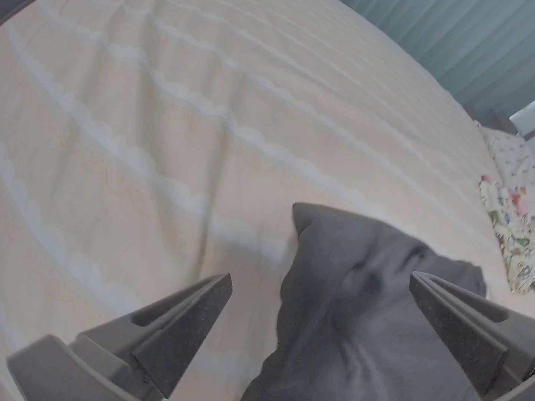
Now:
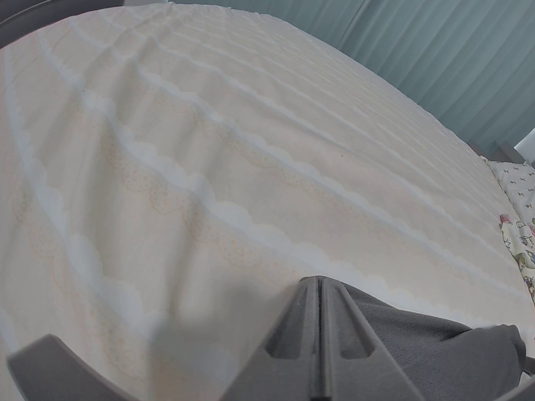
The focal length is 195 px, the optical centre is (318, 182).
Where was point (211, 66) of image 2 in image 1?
[220, 18]
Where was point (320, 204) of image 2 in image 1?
[316, 133]
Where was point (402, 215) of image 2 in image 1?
[383, 151]
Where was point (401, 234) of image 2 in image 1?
[380, 165]
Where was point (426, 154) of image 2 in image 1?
[415, 108]
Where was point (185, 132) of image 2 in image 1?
[207, 75]
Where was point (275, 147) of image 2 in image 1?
[280, 89]
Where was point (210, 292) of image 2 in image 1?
[237, 186]
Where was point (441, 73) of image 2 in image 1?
[443, 34]
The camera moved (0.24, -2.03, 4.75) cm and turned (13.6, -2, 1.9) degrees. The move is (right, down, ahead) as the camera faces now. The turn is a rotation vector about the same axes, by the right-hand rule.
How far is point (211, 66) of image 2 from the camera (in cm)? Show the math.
Same point in image 1: (220, 18)
Lens distortion: too large to triangulate
Depth by eye: about 21.9 cm
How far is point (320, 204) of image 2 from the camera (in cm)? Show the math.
Same point in image 1: (316, 133)
Lens distortion: small
Without the rotation = (316, 133) rotated by (-13.6, 2, -1.9) degrees = (322, 180)
Parallax in y = 180 - 204 = -24 px
Pixels from centre = 180 - 182 = -2 px
Depth = (focal length * move down - pixels from centre * move ahead) / parallax = (195 * (-2.03) - (-2) * 4.75) / (-24) = (-395.85 - (-9.5)) / (-24) = -386.35 / (-24) = 16.1 cm
